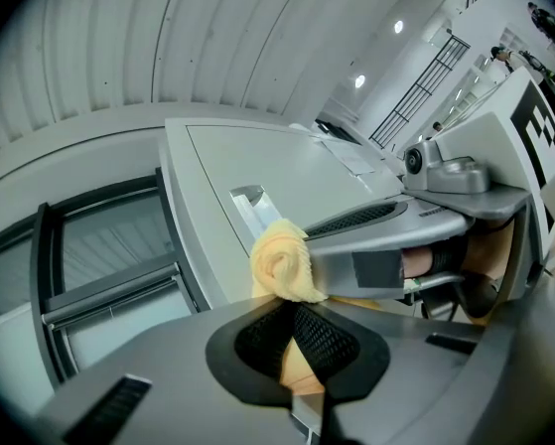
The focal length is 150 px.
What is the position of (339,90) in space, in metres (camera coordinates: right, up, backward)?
(1.940, 4.355, -3.719)

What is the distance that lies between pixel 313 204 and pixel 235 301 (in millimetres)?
154

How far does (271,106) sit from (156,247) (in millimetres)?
1556

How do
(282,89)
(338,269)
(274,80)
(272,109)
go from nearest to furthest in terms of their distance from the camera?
(338,269), (274,80), (282,89), (272,109)

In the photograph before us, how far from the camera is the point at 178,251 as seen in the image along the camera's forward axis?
0.704 meters

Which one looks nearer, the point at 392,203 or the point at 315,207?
the point at 392,203

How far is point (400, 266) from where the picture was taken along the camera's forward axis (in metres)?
0.051

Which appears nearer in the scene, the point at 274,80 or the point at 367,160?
the point at 367,160

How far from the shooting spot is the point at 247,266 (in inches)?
4.80

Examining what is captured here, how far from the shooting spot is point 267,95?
1.153m

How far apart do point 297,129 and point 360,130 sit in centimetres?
693.4

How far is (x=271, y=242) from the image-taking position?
7.2 centimetres

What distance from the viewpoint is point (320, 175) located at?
0.261 m

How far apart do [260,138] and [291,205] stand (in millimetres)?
152

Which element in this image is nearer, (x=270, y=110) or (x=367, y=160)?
(x=367, y=160)

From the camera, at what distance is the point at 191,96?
0.845 meters

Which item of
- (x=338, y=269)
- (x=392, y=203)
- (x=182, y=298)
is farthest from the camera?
(x=182, y=298)

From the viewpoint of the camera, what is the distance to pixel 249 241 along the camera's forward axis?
135mm

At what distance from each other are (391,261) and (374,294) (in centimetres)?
1.8

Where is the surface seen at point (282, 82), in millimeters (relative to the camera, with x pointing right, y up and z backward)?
(20, 1294, -1089)

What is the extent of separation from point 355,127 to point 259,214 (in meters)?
7.279

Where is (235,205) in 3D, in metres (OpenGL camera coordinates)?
(-0.043, 0.018, -0.151)

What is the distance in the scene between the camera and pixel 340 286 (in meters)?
0.069
